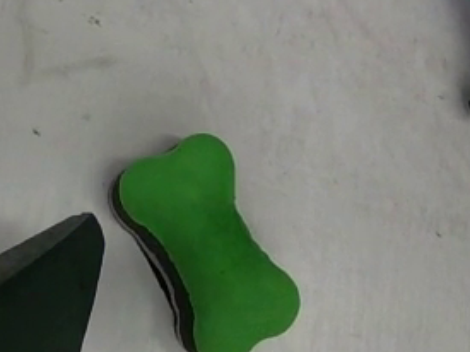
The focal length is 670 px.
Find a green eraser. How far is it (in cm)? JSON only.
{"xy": [235, 299], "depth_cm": 21.4}
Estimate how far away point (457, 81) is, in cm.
30.4
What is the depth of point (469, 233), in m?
0.294
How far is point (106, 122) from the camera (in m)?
0.222
